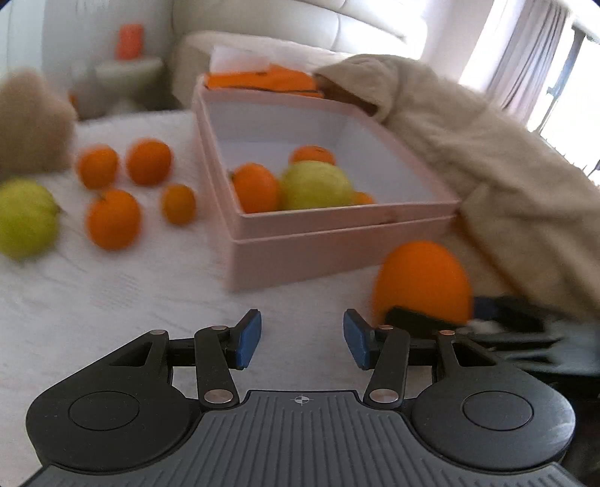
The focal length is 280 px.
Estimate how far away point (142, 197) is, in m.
0.208
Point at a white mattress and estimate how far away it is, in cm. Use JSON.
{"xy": [69, 306], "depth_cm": 12.8}
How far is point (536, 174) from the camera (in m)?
0.198
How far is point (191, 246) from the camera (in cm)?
19.0
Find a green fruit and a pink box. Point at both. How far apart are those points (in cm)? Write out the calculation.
Green fruit: at (309, 183), depth ~ 19.1 cm
Pink box: at (242, 126), depth ~ 28.3 cm
Offset in the image plane ~ 11.3 cm
Depth offset = 28.3 - 19.1 = 9.2 cm
Distance = sqrt(offset in the image plane**2 + depth offset**2) = sqrt(11.3**2 + 9.2**2) = 14.6 cm
